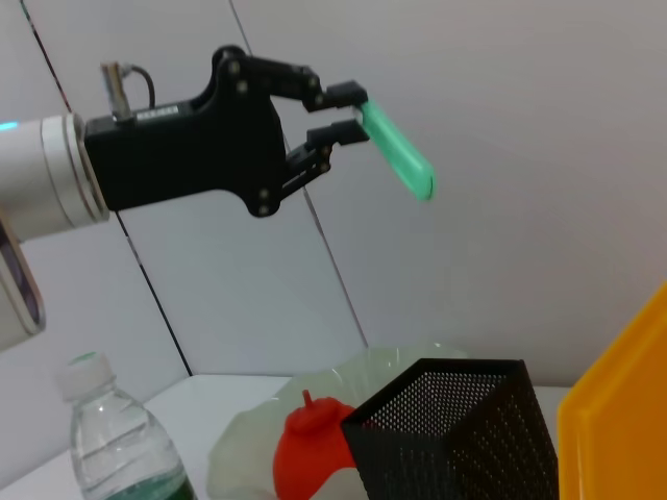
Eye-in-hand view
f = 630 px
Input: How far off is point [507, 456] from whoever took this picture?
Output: About 300 millimetres
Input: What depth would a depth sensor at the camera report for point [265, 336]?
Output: About 786 millimetres
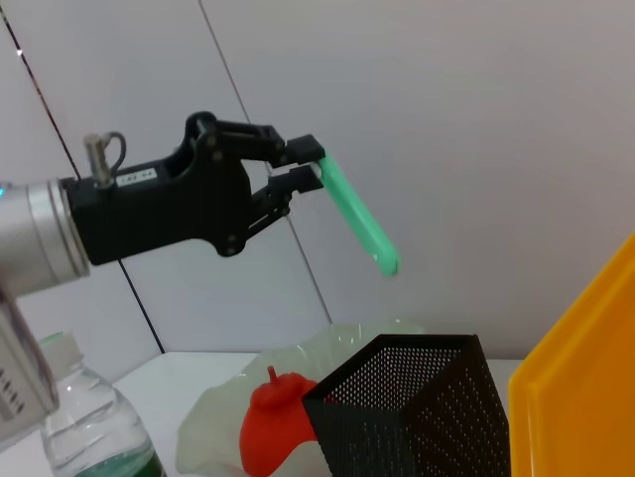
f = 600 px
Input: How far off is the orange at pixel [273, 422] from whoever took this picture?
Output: About 438 millimetres
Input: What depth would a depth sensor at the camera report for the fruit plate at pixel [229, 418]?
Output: About 518 millimetres
